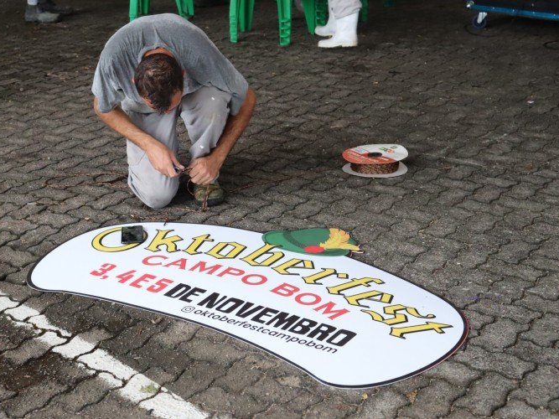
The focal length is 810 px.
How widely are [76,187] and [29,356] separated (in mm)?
1747

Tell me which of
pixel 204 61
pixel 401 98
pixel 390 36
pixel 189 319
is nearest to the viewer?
pixel 189 319

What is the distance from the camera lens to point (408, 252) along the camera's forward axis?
3926mm

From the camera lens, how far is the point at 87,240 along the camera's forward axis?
4.08 meters

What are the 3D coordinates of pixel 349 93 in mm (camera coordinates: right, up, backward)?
(551, 920, -6400)

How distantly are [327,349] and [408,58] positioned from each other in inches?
185

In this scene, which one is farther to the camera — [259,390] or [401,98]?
[401,98]

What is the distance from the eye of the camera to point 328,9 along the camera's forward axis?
8.18 meters

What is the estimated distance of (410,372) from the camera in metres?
3.01

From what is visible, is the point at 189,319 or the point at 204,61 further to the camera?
the point at 204,61

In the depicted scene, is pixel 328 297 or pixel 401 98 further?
pixel 401 98

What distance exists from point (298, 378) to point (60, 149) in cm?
302

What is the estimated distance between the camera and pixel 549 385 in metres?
2.95

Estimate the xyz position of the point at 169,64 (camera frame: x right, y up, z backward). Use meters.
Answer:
(-0.52, 0.68, -3.77)

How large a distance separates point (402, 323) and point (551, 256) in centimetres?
100

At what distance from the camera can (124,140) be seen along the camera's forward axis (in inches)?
218

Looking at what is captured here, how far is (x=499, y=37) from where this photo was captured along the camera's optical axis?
789 centimetres

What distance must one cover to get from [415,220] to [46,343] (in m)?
2.00

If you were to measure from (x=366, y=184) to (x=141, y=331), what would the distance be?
6.20 feet

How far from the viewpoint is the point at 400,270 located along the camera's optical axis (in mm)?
3759

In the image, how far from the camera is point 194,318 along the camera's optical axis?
3.38 metres

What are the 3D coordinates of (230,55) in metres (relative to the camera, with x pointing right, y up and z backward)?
(-0.46, 1.44, -7.54)

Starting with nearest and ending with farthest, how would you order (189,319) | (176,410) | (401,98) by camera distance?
(176,410)
(189,319)
(401,98)
